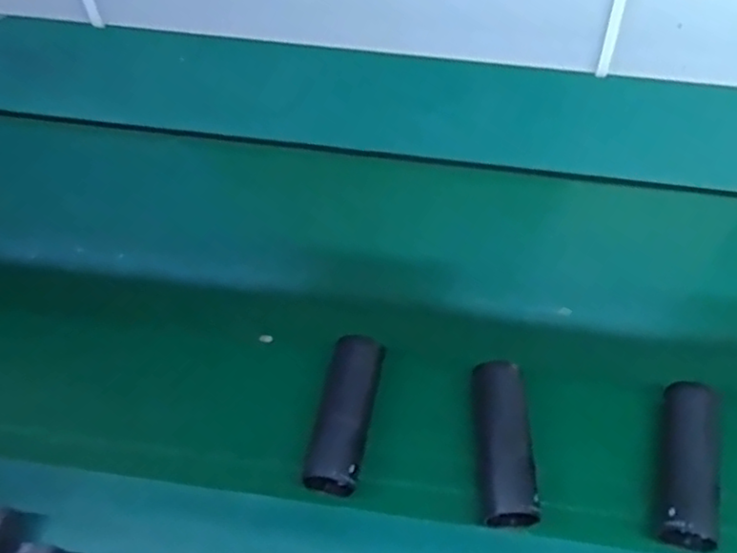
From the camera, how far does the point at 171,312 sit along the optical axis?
3.004 feet

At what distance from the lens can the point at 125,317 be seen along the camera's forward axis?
905mm

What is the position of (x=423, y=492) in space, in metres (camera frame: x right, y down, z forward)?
(0.058, 0.227, 0.734)

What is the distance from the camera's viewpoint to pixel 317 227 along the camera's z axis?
49.64 inches

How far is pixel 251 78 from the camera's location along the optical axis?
1.129m

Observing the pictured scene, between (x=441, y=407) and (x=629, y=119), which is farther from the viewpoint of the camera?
(x=629, y=119)

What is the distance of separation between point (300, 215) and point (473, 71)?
1.270 feet

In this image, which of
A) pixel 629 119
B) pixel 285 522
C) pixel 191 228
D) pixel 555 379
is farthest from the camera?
pixel 191 228

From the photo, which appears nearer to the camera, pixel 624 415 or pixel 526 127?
pixel 624 415

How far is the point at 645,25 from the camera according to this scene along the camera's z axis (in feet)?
0.744

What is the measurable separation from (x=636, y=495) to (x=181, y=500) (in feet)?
1.527

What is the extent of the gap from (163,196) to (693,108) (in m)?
0.867

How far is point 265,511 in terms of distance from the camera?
2.357 ft

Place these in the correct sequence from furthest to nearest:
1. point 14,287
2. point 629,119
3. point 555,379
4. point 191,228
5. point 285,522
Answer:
point 191,228
point 629,119
point 14,287
point 555,379
point 285,522

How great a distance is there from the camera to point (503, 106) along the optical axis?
109.6 cm

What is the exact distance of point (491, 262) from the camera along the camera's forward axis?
127.2 centimetres

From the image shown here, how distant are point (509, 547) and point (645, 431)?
0.640 ft

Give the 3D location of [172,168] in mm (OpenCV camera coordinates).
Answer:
(-322, -178, 1142)

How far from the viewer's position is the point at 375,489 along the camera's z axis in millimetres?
720

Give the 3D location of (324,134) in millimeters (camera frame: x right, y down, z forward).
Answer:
(-90, -290, 1416)

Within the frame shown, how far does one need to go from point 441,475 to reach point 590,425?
0.169m

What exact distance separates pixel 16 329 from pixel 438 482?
0.570m

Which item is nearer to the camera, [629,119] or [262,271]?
[629,119]
